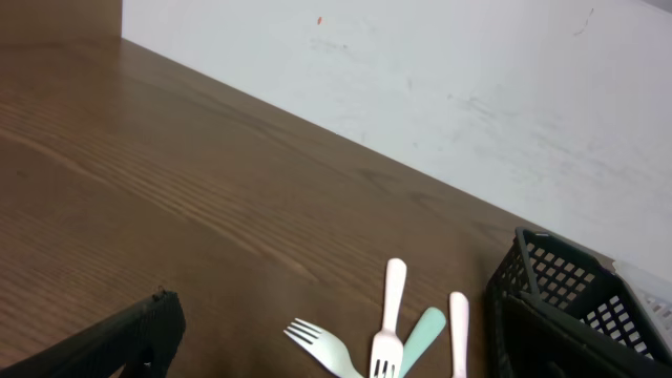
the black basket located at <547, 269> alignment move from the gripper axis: Right: 234 millimetres, down: 175 millimetres
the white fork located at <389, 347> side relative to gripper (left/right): Right
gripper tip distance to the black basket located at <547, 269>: 372 millimetres
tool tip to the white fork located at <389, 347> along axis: 138 millimetres
